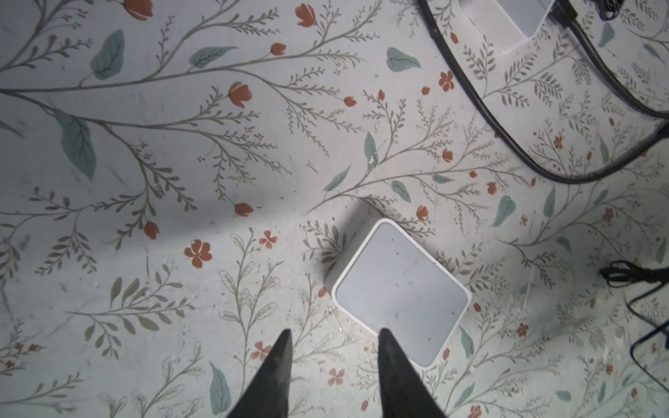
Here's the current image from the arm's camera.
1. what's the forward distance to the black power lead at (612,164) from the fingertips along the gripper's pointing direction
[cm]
19 centimeters
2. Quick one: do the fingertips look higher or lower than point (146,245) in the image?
lower
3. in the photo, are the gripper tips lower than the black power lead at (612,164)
yes
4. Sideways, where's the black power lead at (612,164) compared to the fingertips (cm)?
right: 31 centimeters
